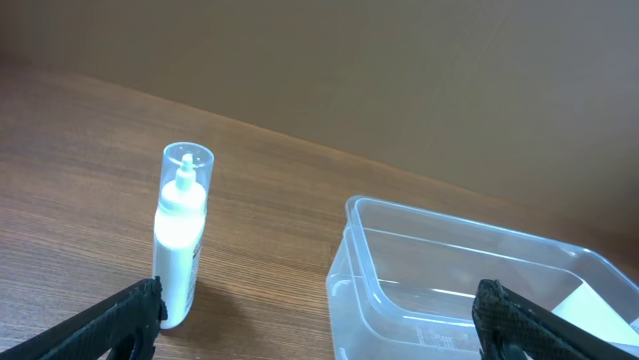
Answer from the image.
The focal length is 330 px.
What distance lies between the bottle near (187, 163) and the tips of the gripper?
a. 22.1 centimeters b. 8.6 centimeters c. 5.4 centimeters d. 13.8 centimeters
d

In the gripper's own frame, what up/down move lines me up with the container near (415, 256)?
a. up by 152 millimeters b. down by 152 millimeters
b

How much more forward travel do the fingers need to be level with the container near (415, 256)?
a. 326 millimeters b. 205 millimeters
b

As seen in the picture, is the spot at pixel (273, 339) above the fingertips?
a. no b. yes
a

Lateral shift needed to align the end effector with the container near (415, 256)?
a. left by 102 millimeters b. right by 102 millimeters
b

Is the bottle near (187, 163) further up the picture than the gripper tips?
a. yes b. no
a

